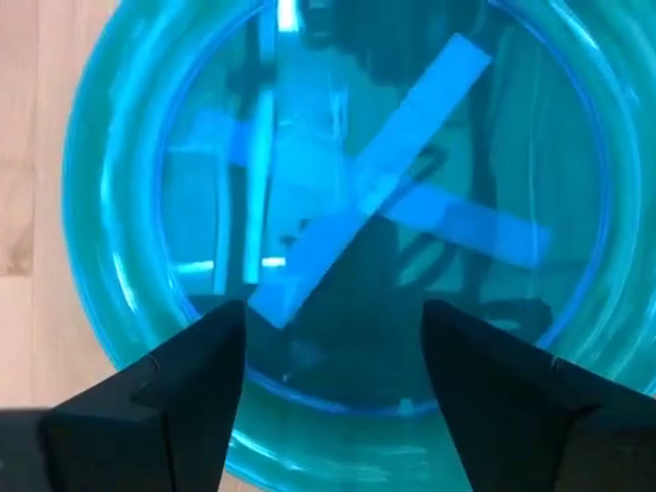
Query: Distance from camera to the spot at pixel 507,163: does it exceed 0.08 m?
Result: yes
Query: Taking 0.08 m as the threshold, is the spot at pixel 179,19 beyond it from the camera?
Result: yes
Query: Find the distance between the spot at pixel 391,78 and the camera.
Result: about 0.121 m
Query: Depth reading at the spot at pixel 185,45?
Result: about 0.121 m
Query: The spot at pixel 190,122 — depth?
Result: about 0.121 m
